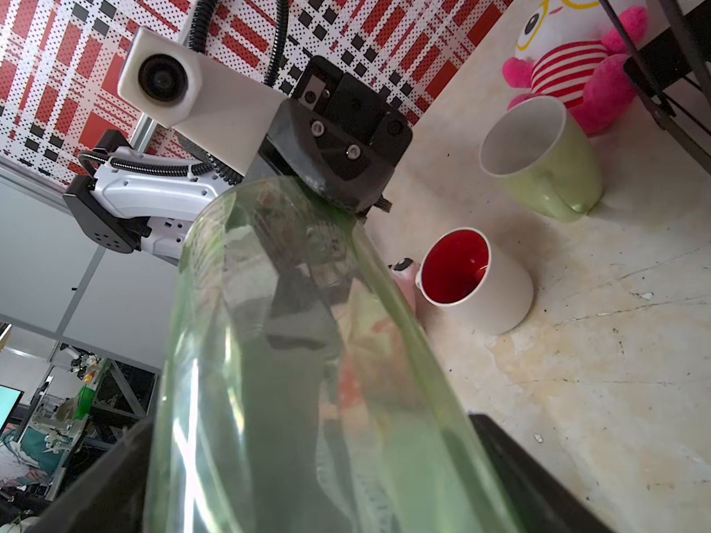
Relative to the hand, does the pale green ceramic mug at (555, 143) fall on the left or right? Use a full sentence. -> The pale green ceramic mug at (555, 143) is positioned to the gripper's right.
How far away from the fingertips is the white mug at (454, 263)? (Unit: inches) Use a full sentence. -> The white mug at (454, 263) is located 14.0 inches from the end effector's fingertips.
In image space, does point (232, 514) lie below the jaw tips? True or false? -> True.
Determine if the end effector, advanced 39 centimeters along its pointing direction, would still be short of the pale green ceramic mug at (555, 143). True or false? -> false
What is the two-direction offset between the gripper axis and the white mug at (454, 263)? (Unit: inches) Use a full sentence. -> To line the gripper up with the white mug at (454, 263) in its own frame, it should move 6.3 inches to the right and 4.5 inches down.
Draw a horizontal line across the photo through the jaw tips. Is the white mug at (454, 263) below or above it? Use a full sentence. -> The white mug at (454, 263) appears above the jaw tips in the photo.
